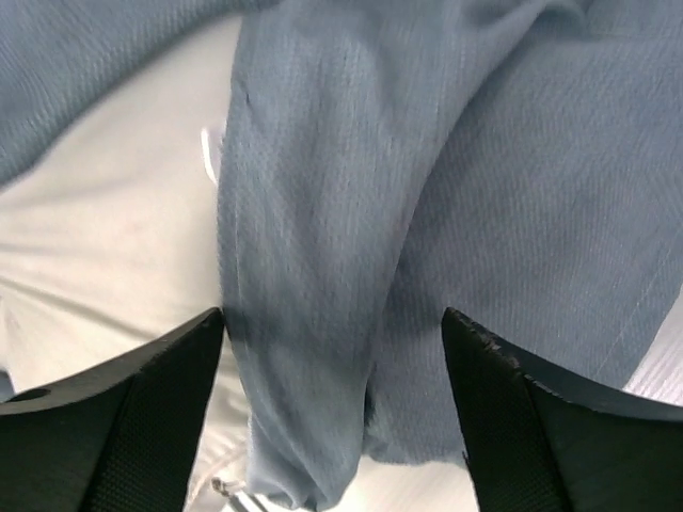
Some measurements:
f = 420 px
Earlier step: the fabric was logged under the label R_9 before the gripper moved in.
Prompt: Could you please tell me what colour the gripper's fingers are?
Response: The gripper's fingers are black.

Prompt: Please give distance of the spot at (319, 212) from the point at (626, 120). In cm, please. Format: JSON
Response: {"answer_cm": 11.3}

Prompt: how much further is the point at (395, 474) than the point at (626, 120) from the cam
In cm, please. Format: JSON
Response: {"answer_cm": 13.1}

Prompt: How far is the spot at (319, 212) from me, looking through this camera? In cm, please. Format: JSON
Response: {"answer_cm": 13.0}

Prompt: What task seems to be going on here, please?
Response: Picking up or handling cloth

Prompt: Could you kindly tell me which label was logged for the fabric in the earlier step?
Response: R_9

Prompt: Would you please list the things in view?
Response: Blue-grey fabric, cream fabric, two gripper fingers, pale surface

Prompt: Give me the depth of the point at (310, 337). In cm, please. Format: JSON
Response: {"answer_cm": 14.6}

